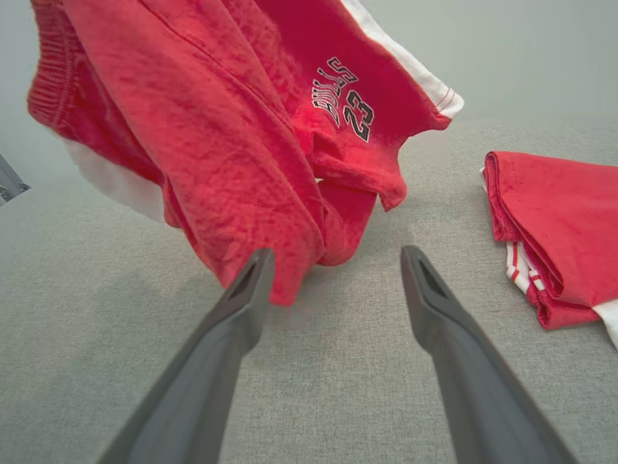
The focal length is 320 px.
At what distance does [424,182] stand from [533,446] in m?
0.33

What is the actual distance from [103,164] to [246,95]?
9.1 centimetres

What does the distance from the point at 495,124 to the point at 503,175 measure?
0.23 meters

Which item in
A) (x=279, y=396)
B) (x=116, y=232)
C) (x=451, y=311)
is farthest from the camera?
(x=116, y=232)

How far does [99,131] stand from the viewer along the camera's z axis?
166 mm

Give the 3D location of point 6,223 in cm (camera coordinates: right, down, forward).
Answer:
(-45.3, -1.2, 47.9)

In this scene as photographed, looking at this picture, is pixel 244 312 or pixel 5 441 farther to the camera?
pixel 5 441

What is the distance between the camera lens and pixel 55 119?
15.9 centimetres

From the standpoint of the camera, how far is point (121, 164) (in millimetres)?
181

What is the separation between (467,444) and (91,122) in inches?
7.90

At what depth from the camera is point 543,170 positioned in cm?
27.0

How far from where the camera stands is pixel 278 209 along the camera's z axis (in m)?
0.17

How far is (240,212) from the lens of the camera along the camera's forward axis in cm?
16.5

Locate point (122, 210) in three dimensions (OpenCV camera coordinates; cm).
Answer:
(-24.4, -2.8, 42.4)

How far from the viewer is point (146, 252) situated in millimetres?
345

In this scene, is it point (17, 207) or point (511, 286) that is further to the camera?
point (17, 207)

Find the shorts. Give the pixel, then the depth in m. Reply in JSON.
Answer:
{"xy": [223, 142], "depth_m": 0.157}

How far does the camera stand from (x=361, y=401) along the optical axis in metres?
0.20
